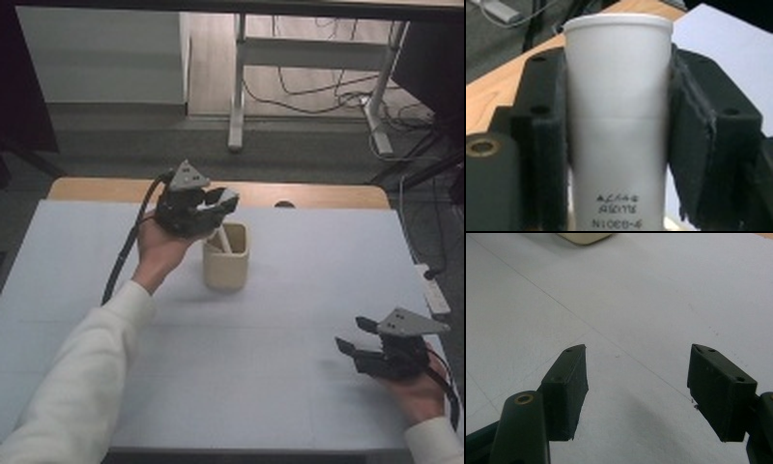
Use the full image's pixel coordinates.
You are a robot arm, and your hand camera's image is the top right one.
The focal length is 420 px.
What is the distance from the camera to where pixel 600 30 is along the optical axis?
0.100 m

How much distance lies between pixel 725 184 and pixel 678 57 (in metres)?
0.037

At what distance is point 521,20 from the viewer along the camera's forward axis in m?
1.620

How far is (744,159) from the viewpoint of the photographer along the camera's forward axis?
0.086 metres

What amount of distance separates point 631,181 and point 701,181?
19 millimetres

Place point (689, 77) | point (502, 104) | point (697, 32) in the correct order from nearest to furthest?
point (689, 77)
point (502, 104)
point (697, 32)

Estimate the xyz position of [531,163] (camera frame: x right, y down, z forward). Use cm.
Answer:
(-1.8, 1.0, 8.4)

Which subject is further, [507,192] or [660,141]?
[660,141]

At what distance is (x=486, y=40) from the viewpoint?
1.546 m

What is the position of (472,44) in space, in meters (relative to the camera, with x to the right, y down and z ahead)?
(-0.539, -0.262, 1.519)

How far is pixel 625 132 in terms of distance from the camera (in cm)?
10.0

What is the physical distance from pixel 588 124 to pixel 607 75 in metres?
0.012

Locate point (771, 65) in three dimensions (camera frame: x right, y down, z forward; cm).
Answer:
(15.5, -5.1, 45.0)

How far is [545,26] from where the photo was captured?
1.640 metres

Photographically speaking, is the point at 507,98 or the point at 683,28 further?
the point at 683,28

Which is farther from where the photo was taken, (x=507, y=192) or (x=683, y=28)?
(x=683, y=28)

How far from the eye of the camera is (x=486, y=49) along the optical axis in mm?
1501

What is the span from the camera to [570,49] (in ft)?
0.343

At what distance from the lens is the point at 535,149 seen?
0.271 feet

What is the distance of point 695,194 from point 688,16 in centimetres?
44.2

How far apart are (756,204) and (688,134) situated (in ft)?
0.071

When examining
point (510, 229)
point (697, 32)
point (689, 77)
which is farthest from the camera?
point (697, 32)
